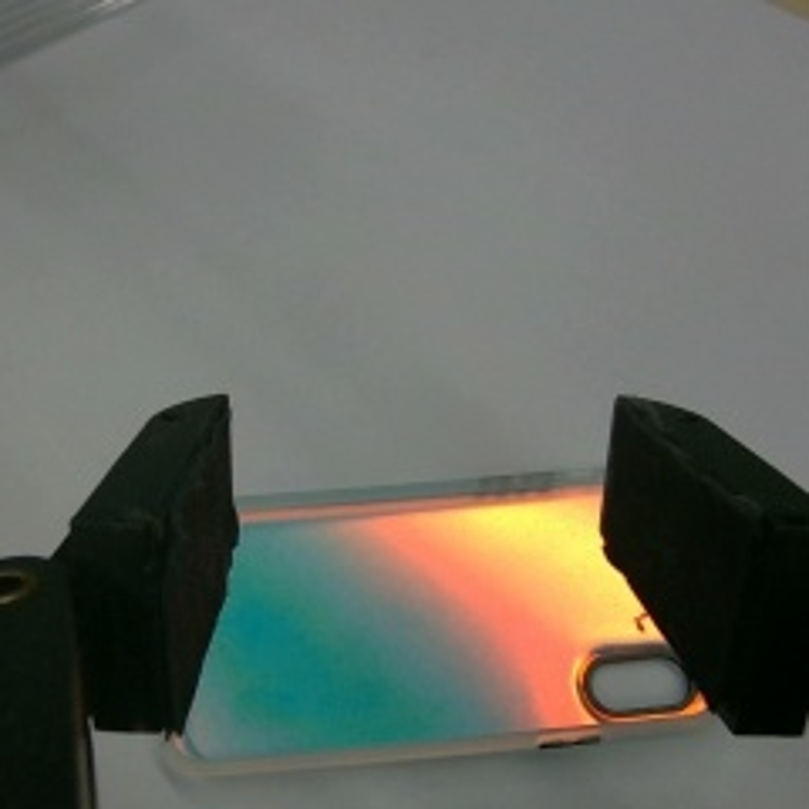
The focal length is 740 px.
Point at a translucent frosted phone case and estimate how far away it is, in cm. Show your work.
Position in the image: (433, 632)
Edge pixels: (413, 488), (436, 753)
Size in the image = sqrt((436 - 413)^2 + (753 - 488)^2) = 266 px
Actual size: about 7.4 cm
Depth = focal length * actual size / size in the image = 740 * 7.4 / 266 = 20.6 cm
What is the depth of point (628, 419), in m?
0.092
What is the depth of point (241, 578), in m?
0.212
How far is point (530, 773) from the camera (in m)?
0.186
